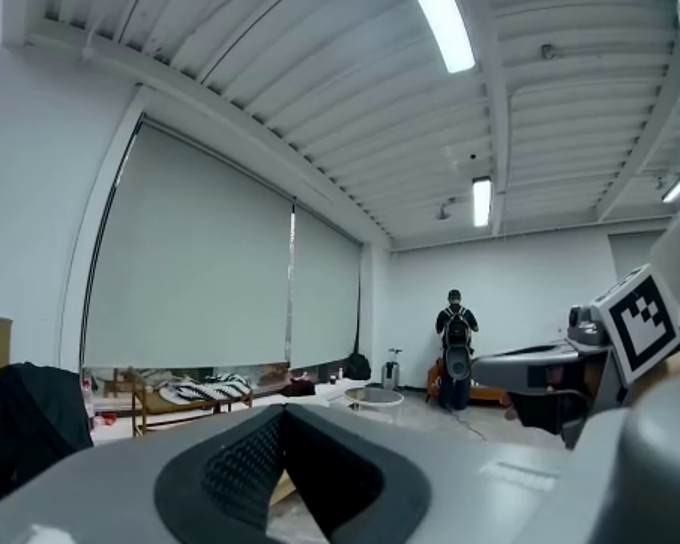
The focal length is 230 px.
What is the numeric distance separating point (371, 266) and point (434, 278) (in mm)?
1337

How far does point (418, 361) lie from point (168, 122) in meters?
4.76

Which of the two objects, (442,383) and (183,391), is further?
(442,383)

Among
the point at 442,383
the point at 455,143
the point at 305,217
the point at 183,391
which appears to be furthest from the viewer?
the point at 442,383

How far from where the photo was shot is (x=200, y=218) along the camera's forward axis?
1.52 meters

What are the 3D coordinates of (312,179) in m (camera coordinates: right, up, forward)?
(-0.268, 1.029, 2.449)

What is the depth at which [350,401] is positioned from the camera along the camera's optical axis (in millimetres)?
2032

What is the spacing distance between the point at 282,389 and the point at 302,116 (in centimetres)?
263.8

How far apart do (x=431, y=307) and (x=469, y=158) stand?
2.59m

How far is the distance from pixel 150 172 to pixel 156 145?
0.25 metres

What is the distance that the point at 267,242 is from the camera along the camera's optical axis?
211.8 cm

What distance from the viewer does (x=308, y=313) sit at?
2.52m

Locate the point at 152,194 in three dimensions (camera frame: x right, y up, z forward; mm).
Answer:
(-1255, 584, 1198)

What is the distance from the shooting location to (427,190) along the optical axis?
9.826ft

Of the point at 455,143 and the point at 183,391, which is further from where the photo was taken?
the point at 455,143

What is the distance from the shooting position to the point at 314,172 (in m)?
2.49

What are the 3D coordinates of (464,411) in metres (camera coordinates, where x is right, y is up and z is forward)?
(1.838, -1.855, 2.794)

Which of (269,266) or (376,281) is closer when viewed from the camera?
(269,266)

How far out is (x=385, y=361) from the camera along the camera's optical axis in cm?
392.6

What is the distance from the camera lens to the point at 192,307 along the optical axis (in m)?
1.37

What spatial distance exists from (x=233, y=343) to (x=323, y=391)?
130.6 cm

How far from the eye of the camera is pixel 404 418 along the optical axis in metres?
2.60

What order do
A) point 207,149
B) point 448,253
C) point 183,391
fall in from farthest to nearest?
1. point 448,253
2. point 207,149
3. point 183,391
